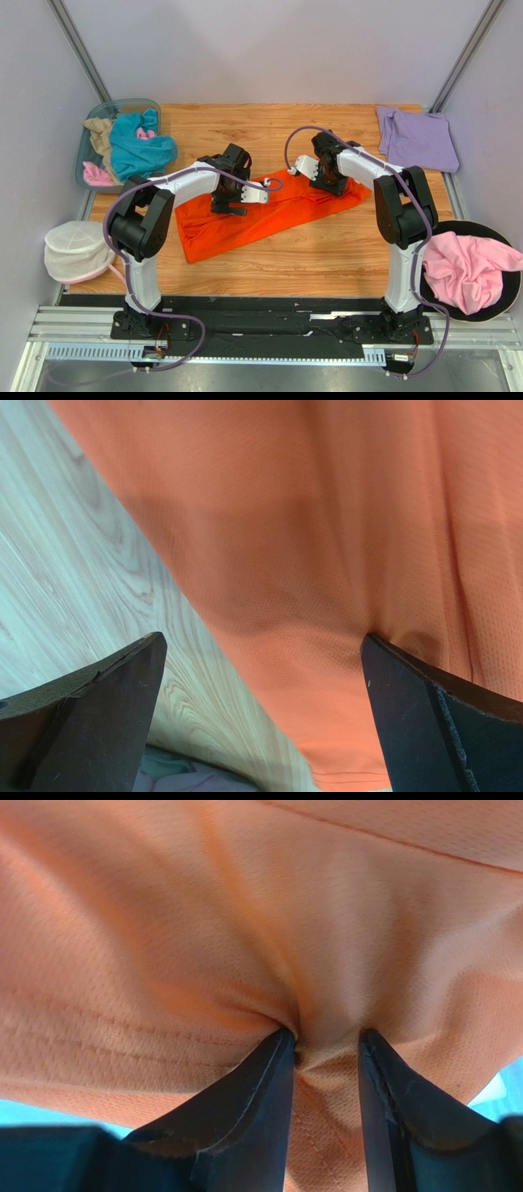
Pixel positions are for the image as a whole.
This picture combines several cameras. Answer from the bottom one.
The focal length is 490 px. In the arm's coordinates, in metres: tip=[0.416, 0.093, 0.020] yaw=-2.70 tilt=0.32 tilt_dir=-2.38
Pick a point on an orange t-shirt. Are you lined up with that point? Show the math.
Orange t-shirt: at (190, 935)
Going straight down, the gripper lands at: (324, 1034)
Error right in the picture ≈ -0.031 m
Error up in the picture ≈ 0.037 m
Picture right, in the arm's axes = (cos(yaw), sin(yaw)) = (cos(-2.70), sin(-2.70)) = (-0.904, -0.427)
Picture up, in the arm's axes = (-sin(yaw), cos(yaw)) = (0.427, -0.904)
Move = error right · picture right + error up · picture up = -0.031 · (-0.904, -0.427) + 0.037 · (0.427, -0.904) = (0.044, -0.020) m
New position = tip + move = (0.416, 0.093) + (0.044, -0.020) = (0.460, 0.073) m
Length of the move = √(0.044² + (-0.020)²) = 0.048 m
Lined up (within 0.02 m)? 0.048 ≥ 0.02, so no
